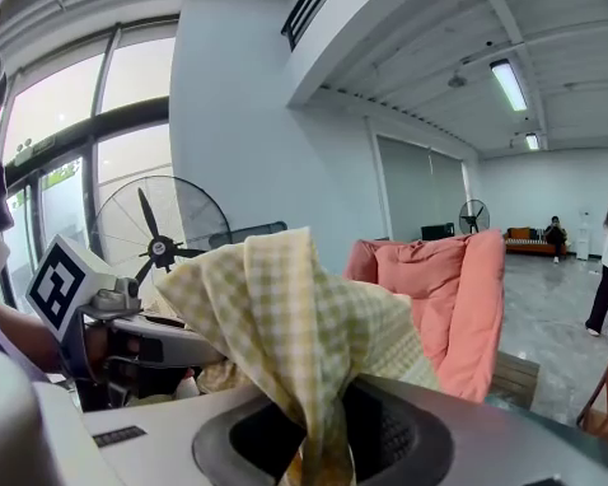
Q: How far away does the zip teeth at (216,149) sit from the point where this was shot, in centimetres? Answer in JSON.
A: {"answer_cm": null}
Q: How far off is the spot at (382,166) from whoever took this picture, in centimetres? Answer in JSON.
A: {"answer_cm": 259.1}
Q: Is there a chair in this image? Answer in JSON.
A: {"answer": true}
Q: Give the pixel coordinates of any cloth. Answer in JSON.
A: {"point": [290, 318]}
